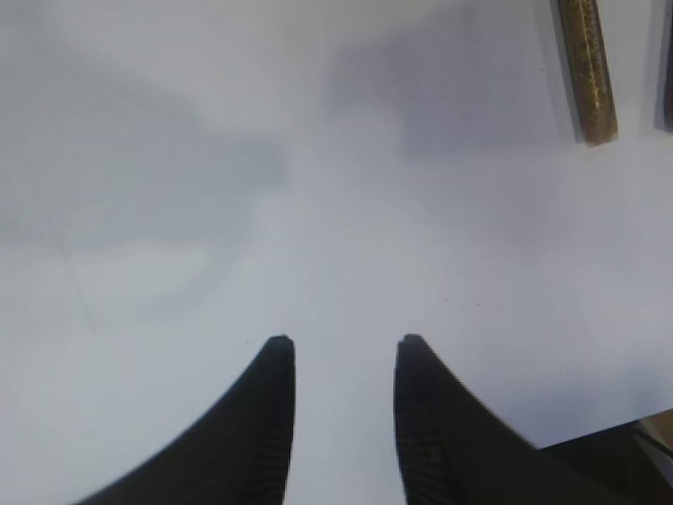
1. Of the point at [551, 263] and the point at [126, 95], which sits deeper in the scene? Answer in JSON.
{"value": "point at [551, 263]"}
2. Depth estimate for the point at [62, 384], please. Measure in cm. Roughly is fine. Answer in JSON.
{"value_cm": 23}
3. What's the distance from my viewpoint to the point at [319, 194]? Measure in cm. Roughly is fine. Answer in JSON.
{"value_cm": 23}
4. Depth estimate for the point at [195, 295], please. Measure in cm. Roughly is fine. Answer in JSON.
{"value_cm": 23}
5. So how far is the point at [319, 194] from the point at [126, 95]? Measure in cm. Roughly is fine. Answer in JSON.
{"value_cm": 9}
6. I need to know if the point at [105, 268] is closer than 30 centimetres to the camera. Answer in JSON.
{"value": true}
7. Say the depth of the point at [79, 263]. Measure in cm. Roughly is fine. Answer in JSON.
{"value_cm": 22}
